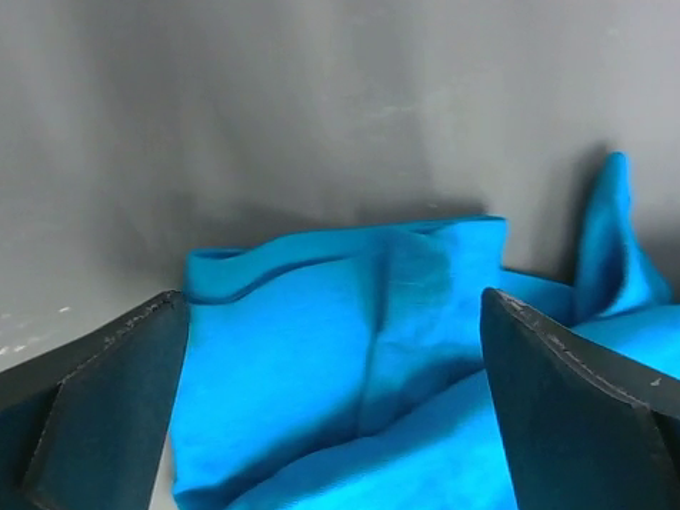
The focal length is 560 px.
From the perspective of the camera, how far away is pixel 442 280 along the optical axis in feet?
0.571

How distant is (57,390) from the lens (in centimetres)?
8.2

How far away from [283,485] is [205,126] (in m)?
0.116

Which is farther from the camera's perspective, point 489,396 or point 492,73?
point 489,396

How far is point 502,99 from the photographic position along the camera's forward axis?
0.537ft

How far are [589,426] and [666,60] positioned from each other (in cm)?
14.2

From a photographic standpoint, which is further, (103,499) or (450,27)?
(450,27)

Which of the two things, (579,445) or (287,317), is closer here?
(579,445)

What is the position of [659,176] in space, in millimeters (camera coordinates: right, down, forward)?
(111, -27, 194)

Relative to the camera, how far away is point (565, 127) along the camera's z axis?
0.175m

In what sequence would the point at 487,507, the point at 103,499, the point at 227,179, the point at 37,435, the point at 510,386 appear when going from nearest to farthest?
the point at 37,435 → the point at 103,499 → the point at 510,386 → the point at 227,179 → the point at 487,507

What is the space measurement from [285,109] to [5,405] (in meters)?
0.097

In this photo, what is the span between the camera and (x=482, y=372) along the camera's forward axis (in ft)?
0.611

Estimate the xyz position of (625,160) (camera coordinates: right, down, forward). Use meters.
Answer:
(0.091, -0.030, 0.178)

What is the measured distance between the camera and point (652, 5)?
166 mm

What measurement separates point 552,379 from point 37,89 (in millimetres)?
127

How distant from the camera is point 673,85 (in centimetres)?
18.1

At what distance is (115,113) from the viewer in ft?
0.438

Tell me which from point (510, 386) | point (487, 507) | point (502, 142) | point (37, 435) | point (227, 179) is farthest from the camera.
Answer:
point (487, 507)

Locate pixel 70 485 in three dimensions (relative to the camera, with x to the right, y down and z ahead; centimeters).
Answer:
(-4.1, 3.5, 8.5)

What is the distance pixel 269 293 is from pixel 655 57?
141 mm

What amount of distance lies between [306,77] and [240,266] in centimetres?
5.4

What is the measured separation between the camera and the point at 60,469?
3.23 inches
